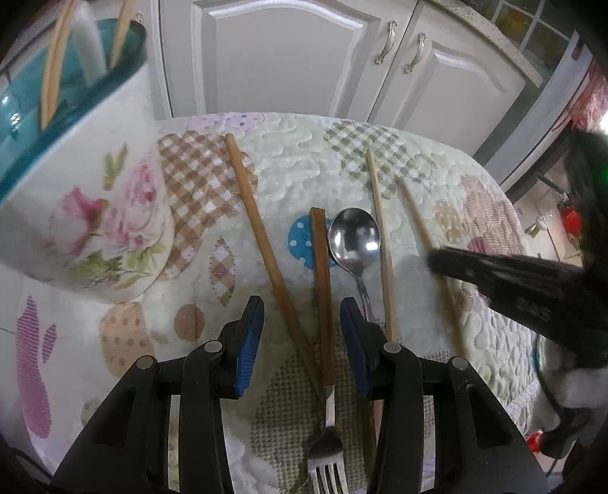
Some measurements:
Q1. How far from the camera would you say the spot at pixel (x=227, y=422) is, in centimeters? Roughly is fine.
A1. 10 centimeters

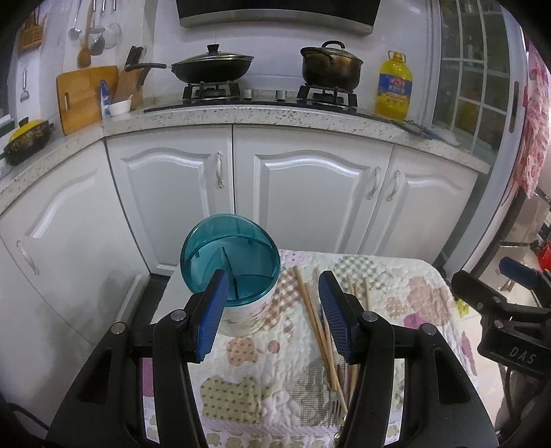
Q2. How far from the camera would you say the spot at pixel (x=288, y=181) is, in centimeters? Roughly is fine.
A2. 58 centimeters

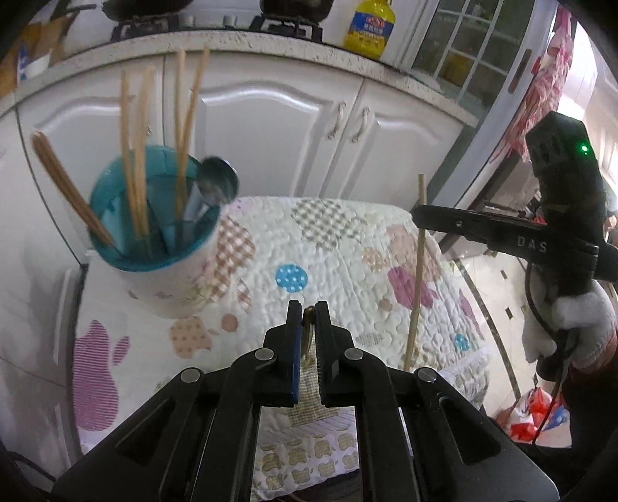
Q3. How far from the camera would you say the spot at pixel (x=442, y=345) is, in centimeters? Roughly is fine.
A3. 28 centimeters

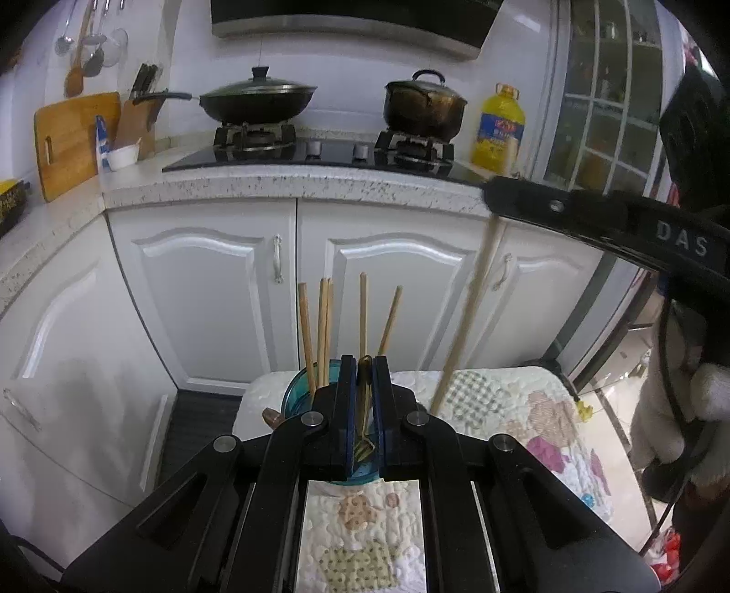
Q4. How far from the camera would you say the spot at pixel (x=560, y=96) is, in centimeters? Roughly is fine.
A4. 70 centimeters

